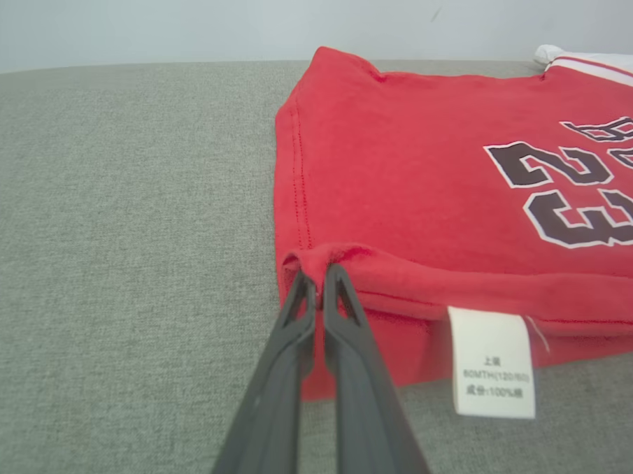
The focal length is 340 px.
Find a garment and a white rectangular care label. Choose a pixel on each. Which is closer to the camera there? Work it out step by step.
Garment: at (543, 196), depth ≈ 20.8 cm
White rectangular care label: at (493, 385), depth ≈ 10.4 cm
Depths: 10.4 < 20.8
Answer: white rectangular care label
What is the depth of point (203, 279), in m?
0.163
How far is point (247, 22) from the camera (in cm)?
43.5
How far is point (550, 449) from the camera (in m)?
0.132
